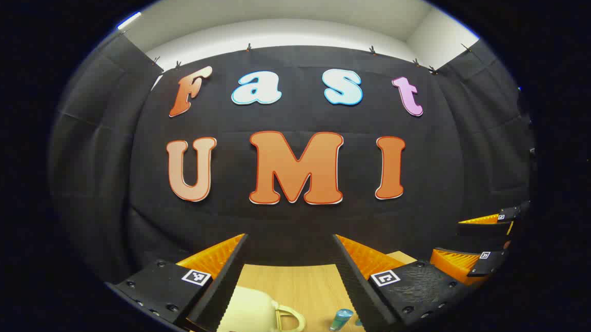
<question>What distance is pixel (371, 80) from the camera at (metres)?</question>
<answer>0.742 m</answer>
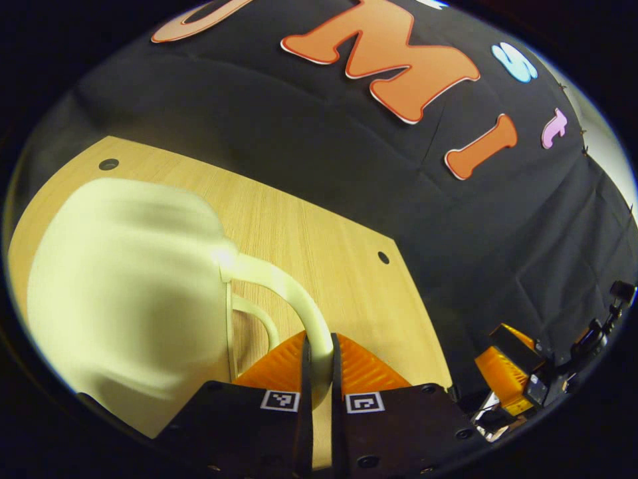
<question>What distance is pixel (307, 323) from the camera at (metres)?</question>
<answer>0.121 m</answer>
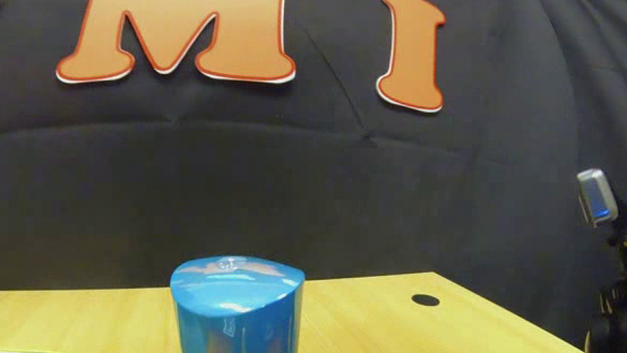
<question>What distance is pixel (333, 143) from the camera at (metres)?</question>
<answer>0.645 m</answer>
